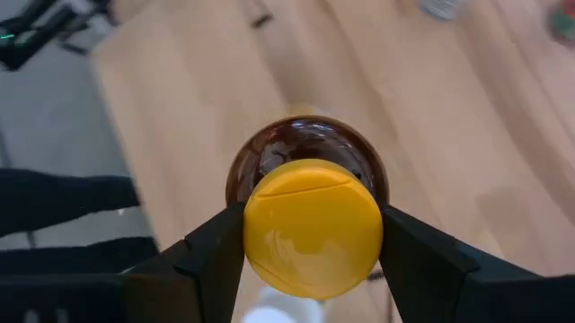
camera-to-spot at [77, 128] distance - 1630 mm
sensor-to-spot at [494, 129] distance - 344 mm
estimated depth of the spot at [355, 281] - 95 mm
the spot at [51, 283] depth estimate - 35 mm
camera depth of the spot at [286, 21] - 424 mm
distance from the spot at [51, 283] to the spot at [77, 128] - 1974 mm
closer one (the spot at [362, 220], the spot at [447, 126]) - the spot at [362, 220]
